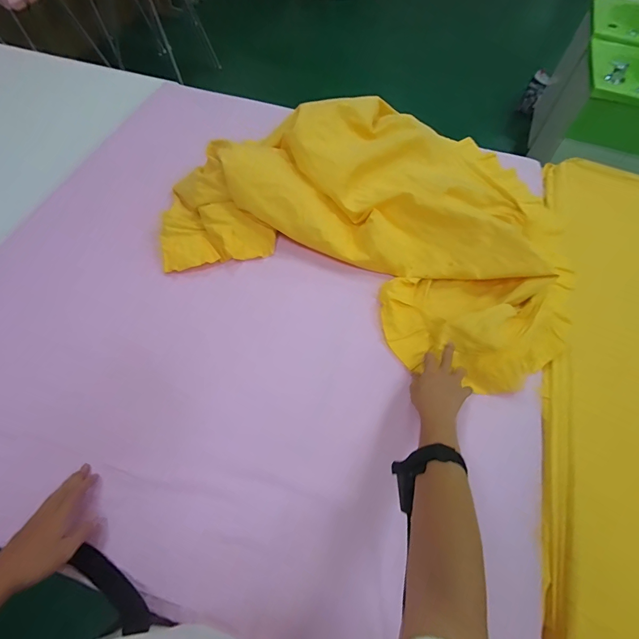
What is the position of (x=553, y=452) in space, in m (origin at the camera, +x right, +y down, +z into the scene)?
(0.413, 0.234, 0.617)

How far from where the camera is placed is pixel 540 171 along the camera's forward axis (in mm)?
1040

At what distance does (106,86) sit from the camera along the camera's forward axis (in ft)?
4.865

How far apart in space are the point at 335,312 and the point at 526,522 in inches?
19.58

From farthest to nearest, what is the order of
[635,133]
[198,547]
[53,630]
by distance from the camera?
[635,133] → [198,547] → [53,630]

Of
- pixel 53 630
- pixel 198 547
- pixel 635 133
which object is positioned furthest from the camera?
pixel 635 133

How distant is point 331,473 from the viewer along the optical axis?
60.2 cm

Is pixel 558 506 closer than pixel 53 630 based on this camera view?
No

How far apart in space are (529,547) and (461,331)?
0.362 m

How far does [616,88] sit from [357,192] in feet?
6.117

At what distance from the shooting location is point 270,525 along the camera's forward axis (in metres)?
0.573

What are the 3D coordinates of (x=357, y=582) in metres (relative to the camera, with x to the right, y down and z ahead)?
(0.057, 0.390, 0.518)

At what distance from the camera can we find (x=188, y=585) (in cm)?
51.5

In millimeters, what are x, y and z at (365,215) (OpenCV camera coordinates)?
(106, -237, 800)

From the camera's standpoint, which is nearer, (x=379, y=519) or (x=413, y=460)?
(x=413, y=460)

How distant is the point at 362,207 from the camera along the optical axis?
0.808 meters

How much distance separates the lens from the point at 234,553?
54.8 centimetres

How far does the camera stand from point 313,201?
2.662 ft

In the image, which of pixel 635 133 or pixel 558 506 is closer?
pixel 558 506

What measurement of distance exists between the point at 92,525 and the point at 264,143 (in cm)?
90.6

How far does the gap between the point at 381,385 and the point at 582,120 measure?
6.981 ft

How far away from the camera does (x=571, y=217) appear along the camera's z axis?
941 millimetres

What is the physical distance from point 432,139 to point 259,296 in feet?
2.189
